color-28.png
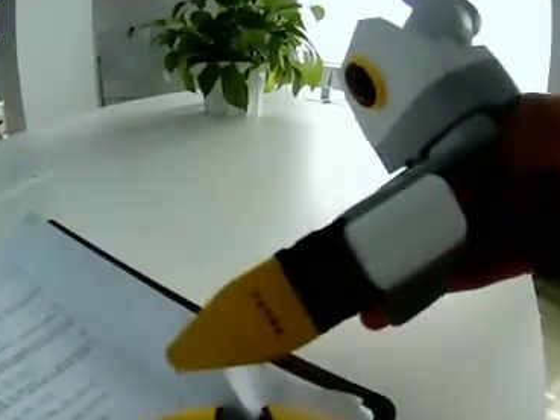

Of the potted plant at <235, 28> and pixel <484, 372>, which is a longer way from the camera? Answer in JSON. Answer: {"value": "potted plant at <235, 28>"}
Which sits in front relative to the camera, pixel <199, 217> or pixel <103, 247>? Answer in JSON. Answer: {"value": "pixel <103, 247>"}
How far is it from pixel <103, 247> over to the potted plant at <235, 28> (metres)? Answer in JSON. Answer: {"value_m": 0.531}
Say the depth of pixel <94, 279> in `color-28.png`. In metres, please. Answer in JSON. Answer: {"value_m": 0.174}
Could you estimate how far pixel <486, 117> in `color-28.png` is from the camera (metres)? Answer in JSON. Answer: {"value_m": 0.094}
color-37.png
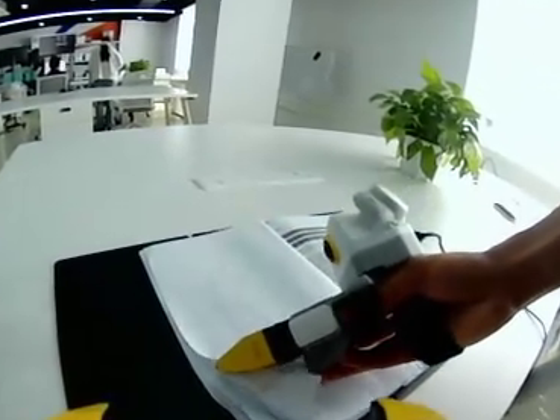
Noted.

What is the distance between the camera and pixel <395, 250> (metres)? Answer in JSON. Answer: {"value_m": 0.231}
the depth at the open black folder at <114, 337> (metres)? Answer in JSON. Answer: {"value_m": 0.242}
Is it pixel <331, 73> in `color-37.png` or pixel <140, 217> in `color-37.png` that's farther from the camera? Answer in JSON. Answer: {"value": "pixel <331, 73> in `color-37.png`"}
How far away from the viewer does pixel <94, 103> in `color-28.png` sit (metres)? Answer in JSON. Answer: {"value_m": 2.506}
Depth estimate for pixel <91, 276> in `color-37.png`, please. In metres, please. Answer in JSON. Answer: {"value_m": 0.309}
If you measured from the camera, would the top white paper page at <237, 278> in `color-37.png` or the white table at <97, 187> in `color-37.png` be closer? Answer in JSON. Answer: {"value": "top white paper page"}
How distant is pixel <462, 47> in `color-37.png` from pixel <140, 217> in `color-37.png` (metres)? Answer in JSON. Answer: {"value_m": 2.852}
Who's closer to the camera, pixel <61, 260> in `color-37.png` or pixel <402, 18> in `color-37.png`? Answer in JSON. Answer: {"value": "pixel <61, 260> in `color-37.png`"}
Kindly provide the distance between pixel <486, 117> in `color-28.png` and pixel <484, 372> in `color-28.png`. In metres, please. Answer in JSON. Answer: {"value_m": 0.137}
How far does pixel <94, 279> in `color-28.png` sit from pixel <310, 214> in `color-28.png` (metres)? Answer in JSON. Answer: {"value_m": 0.184}
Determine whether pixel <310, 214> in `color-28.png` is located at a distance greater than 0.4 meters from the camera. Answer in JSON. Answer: {"value": false}
